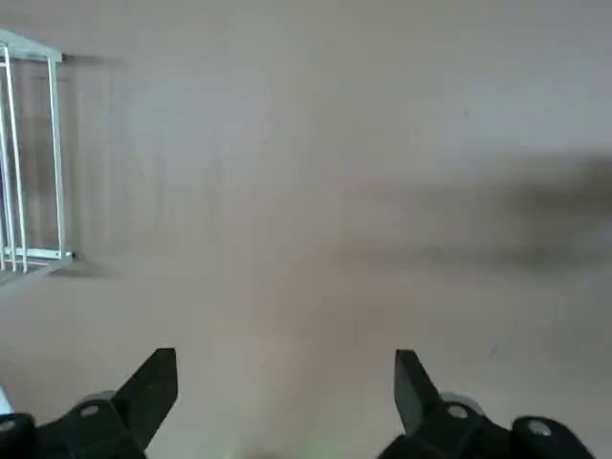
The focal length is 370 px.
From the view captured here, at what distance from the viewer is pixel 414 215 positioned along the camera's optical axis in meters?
0.578

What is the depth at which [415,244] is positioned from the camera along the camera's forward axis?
58.7 cm

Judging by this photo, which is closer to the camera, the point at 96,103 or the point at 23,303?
the point at 96,103

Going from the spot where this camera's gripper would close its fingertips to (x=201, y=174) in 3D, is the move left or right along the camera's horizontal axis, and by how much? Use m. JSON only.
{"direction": "left", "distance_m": 0.155}

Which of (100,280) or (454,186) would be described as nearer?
(454,186)

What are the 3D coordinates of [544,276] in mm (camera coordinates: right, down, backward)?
(383, 68, -595)

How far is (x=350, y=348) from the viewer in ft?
2.046

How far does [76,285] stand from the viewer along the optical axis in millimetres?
607

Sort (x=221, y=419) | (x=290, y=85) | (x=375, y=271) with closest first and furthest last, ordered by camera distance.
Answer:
1. (x=290, y=85)
2. (x=375, y=271)
3. (x=221, y=419)

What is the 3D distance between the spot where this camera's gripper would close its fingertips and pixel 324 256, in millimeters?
438

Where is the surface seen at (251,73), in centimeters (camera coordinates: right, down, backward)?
(-8.2, -23.6, -53.8)

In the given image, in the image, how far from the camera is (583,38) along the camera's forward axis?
1.718 feet

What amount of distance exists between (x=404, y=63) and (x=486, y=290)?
37.6 centimetres

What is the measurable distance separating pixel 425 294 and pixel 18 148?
0.674 metres

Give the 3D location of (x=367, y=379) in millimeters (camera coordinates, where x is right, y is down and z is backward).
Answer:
(103, 248, -635)

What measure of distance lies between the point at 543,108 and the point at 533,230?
184 mm

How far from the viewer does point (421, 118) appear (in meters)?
0.549

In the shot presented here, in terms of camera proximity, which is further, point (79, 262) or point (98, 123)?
point (79, 262)

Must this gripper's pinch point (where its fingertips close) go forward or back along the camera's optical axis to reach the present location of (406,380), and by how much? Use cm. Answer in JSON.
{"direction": "back", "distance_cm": 3.7}

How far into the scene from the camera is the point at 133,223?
0.585m

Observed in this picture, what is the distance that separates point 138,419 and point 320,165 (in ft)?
1.595

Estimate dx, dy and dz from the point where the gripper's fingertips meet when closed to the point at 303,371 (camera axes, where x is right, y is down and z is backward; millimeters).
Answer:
(1, 183, -477)

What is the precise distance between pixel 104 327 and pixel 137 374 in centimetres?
59.2

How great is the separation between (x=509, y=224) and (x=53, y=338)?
775 millimetres

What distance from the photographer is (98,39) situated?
1.738 feet

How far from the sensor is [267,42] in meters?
0.530

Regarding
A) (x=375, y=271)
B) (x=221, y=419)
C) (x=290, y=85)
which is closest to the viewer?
(x=290, y=85)
